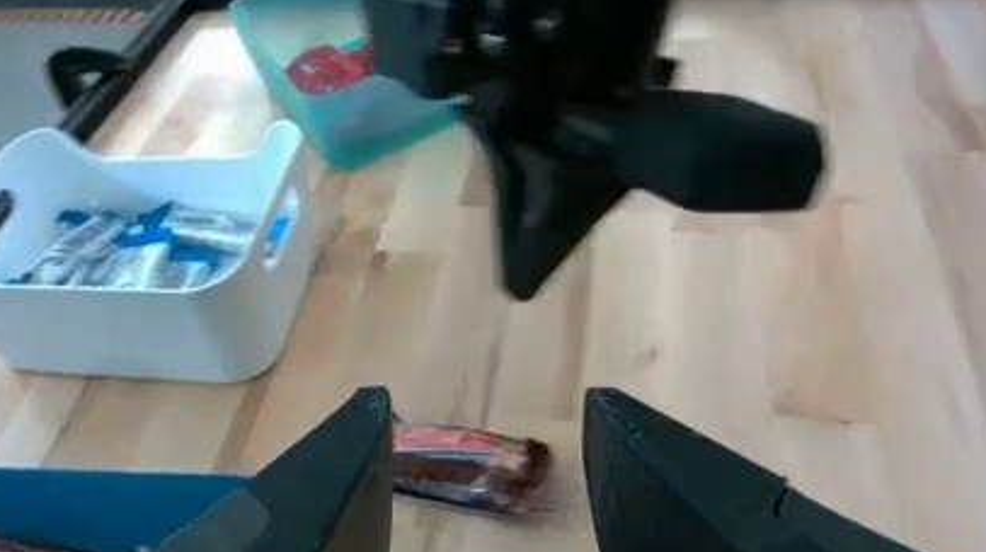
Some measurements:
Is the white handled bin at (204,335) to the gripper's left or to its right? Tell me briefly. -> Hmm, left.
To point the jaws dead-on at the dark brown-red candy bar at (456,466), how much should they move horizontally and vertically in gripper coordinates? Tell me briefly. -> Move 6 millimetres right and 145 millimetres down.
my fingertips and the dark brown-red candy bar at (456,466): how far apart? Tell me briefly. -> 257 millimetres away.
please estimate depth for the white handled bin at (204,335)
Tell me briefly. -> 390 millimetres or so.
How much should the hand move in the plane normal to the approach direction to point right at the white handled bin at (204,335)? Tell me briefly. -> Shift 117 millimetres left and 102 millimetres down.
